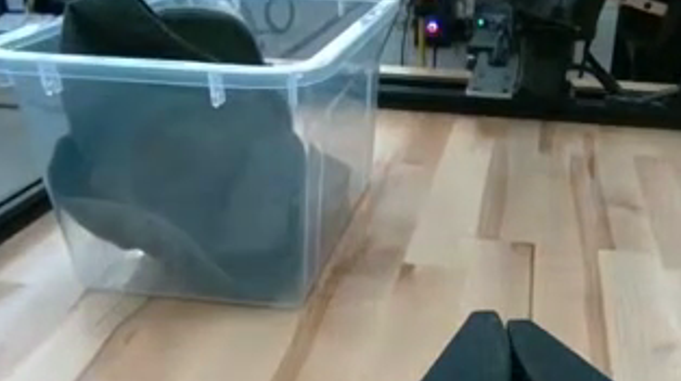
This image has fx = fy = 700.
camera proximity point 330,9 vs point 178,377: point 178,377
distance from camera to point 651,327: 46.4 cm
point 35,371 depth value: 45.7 cm
point 332,120 camera depth: 48.6 cm
